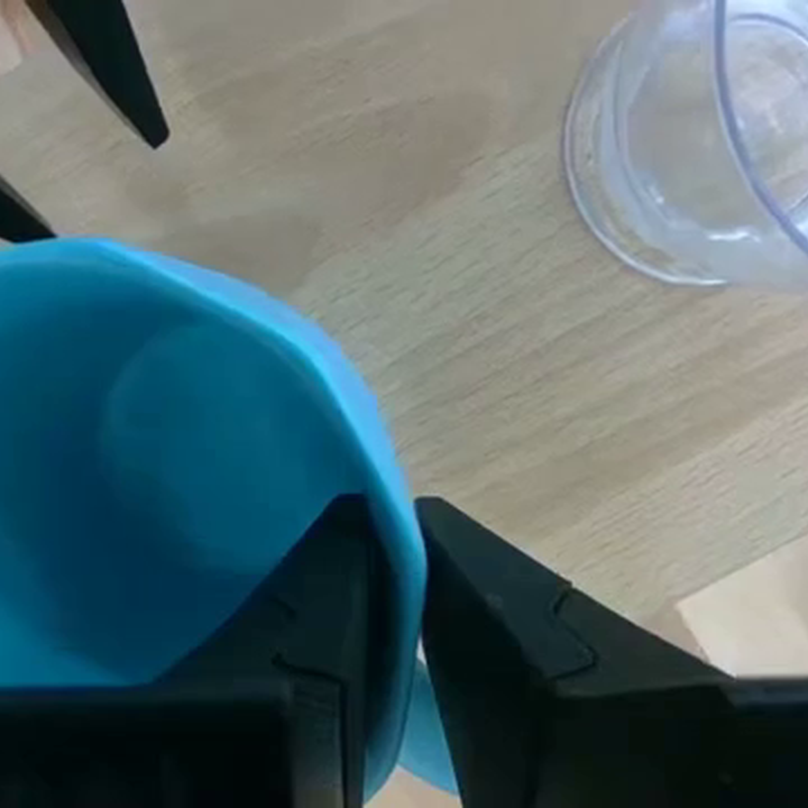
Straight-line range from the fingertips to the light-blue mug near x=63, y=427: 0.077 m.
